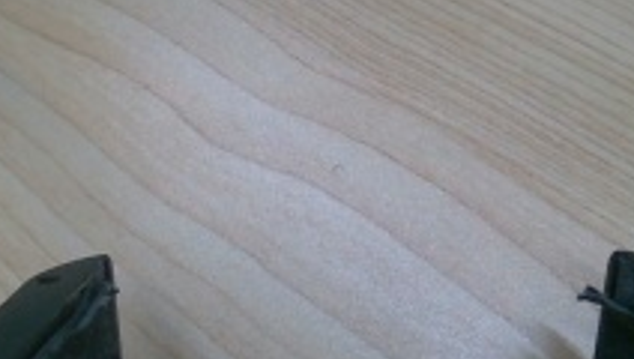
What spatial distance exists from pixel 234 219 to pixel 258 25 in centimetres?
5.0

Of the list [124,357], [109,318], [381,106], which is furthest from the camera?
[381,106]

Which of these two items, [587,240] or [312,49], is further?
[312,49]

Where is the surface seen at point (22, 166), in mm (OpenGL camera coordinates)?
(-56, 2, -123)

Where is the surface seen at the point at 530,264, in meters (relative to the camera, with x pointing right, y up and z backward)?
(0.037, -0.015, -0.113)

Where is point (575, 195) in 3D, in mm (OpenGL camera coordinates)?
(48, -3, -122)

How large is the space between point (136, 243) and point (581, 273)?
78 mm

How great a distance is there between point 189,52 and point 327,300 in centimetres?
6.4

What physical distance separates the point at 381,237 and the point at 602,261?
1.53 inches

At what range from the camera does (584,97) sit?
0.136 metres

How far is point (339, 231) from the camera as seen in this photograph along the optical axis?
0.116 metres

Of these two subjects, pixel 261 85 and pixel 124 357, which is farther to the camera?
pixel 261 85

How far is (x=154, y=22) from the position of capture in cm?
14.6

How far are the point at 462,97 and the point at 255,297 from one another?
0.060 m

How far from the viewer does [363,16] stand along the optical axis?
14.8cm

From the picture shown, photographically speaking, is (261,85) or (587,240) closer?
(587,240)

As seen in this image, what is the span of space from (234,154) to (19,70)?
0.051 metres

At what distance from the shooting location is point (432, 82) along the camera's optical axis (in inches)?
5.41

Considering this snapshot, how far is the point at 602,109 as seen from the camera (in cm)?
13.4

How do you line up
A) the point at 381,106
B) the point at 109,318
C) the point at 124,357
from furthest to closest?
the point at 381,106
the point at 124,357
the point at 109,318

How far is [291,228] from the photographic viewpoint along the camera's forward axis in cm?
11.7

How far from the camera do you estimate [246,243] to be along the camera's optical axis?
4.52 inches

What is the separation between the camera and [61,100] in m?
0.133
